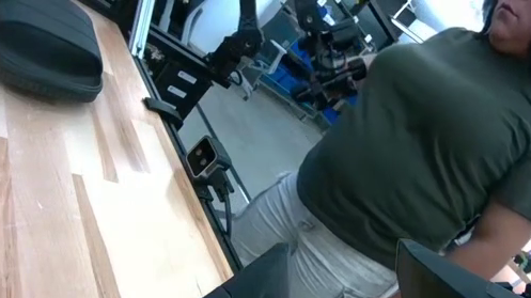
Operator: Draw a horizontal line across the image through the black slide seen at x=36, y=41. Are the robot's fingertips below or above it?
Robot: below
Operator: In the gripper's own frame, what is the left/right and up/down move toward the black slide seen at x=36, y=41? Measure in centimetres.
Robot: 26.7 to the left, 8.2 up
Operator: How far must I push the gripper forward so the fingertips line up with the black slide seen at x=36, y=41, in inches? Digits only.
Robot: 10.0
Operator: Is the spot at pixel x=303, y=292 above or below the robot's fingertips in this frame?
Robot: below
